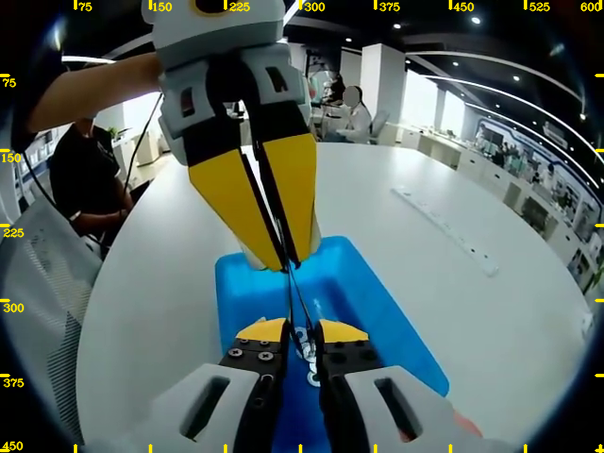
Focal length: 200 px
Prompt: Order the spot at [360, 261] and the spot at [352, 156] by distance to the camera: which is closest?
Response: Pretty sure it's the spot at [360, 261].

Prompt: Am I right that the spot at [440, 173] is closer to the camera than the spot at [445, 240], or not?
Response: no

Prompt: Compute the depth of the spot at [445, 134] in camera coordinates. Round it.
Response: It's roughly 146 in from the lens.

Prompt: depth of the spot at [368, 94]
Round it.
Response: 128 in, roughly.

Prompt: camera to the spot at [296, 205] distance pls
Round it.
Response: 3 in from the camera.

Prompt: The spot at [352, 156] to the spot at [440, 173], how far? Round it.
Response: I'd say 15 in.

